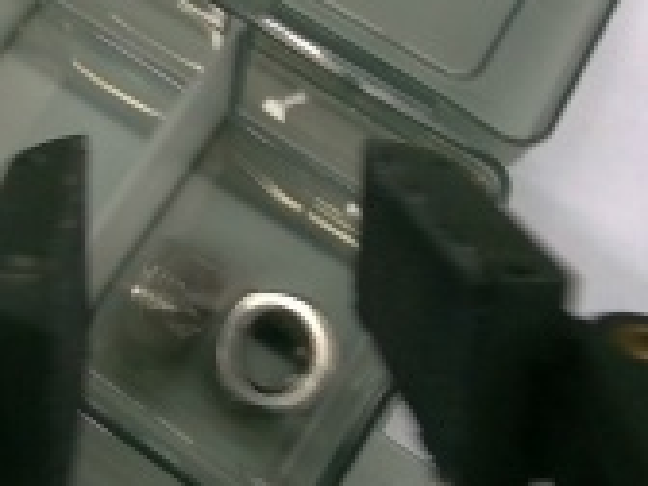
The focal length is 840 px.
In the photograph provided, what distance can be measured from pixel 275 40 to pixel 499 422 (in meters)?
0.087

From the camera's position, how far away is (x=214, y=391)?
0.526ft

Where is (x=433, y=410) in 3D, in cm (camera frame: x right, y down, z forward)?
(0.9, 1.5, 8.2)

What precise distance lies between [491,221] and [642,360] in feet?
0.058

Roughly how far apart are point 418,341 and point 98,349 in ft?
0.299

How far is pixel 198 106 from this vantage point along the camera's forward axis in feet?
0.488

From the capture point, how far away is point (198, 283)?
162mm

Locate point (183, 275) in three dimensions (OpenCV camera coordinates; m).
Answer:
(-0.028, 0.006, 0.162)

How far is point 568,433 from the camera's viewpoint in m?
0.073

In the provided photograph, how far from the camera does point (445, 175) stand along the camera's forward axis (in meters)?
0.092

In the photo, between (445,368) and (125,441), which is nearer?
(445,368)

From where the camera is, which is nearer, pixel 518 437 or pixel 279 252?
pixel 518 437

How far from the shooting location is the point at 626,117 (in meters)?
0.187

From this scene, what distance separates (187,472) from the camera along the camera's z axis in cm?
15.7

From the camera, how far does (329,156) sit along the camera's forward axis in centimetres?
17.3

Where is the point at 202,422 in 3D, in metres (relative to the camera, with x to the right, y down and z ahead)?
(-0.023, 0.033, 0.159)

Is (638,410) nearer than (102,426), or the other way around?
(638,410)

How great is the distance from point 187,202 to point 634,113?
0.094 meters

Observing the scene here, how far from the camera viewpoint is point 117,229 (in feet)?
0.503

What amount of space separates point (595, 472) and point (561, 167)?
12.1 cm
